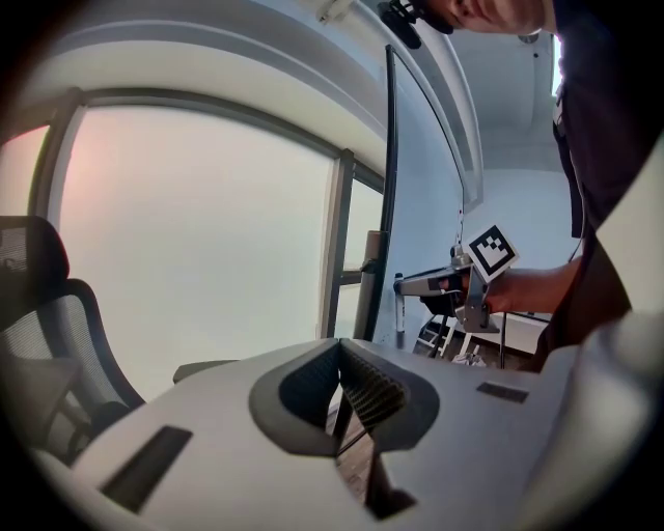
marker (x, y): (x=399, y=308)
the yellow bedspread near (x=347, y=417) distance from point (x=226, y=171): not visible
